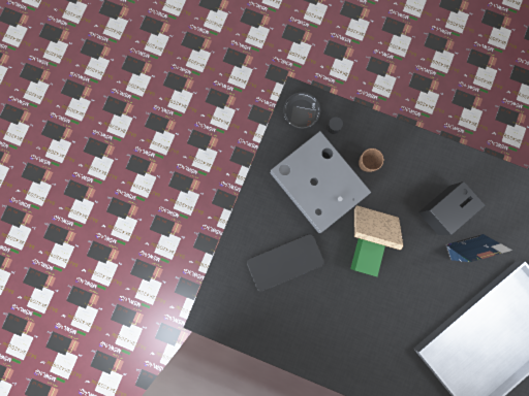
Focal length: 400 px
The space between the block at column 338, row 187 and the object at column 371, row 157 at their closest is 23 millimeters.
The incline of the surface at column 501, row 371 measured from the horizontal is 0 deg.
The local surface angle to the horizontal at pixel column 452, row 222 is 0 deg.
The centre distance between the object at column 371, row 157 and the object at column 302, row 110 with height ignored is 188 millimeters.
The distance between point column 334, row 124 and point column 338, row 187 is 142 millimeters.
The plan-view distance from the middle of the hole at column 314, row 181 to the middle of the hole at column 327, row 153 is 68 millimeters.
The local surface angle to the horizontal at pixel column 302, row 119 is 2 deg.
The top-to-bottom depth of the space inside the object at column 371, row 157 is 43 millimeters.
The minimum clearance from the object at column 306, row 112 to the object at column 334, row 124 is 24 millimeters.
